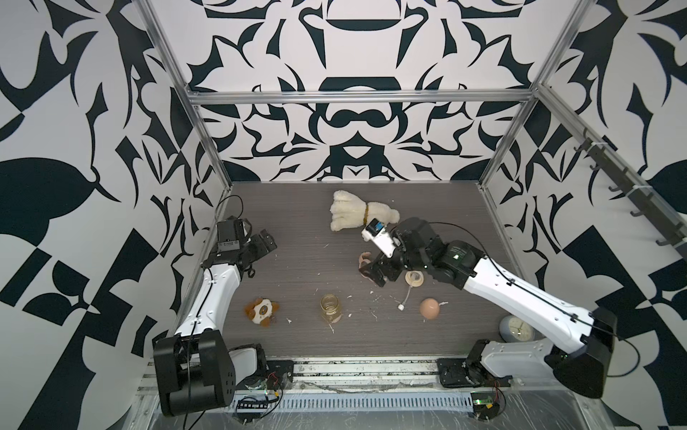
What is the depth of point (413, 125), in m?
1.06
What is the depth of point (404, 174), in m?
1.25
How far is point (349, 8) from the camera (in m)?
0.76
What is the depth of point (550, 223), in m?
0.88
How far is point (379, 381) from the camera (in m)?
0.75
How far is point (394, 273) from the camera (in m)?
0.65
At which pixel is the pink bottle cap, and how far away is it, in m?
(429, 308), 0.841 m
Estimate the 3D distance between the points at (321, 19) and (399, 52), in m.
0.26
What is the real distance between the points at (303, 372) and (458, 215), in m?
0.81
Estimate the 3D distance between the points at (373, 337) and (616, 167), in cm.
76.6
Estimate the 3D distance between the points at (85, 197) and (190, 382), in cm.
46.0
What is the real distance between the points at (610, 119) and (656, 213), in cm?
28.5
